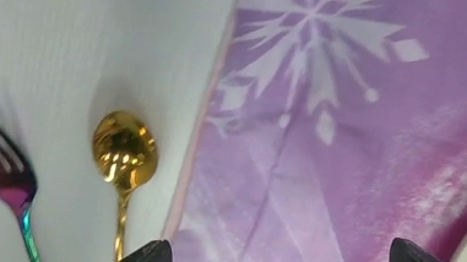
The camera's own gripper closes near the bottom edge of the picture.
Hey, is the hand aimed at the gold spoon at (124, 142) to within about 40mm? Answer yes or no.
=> No.
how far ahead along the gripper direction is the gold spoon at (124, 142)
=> About 95mm.
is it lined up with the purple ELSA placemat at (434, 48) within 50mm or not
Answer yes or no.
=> No.
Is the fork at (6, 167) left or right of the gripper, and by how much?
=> Left by 150mm.
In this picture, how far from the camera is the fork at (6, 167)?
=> About 262mm.
